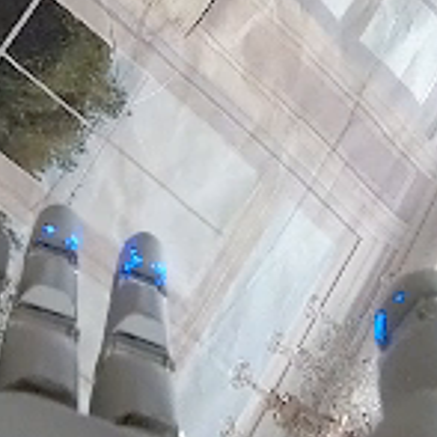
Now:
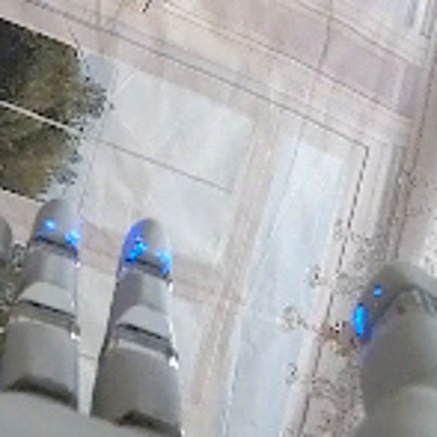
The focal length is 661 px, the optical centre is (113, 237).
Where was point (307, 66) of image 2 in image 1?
[323, 141]
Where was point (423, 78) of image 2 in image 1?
[429, 191]
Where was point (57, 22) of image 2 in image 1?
[101, 17]
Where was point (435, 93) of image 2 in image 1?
out of view
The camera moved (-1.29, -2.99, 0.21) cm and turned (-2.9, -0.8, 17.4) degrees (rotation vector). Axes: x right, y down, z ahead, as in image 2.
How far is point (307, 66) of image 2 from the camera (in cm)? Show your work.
Same point in image 1: (323, 141)
Lens distortion: small, but non-square pixels can throw off triangulation
Depth by eye ≈ 72.3 cm
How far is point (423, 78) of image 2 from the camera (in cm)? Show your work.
Same point in image 1: (429, 191)
Lens distortion: small, but non-square pixels can throw off triangulation
Depth by eye ≈ 77.0 cm
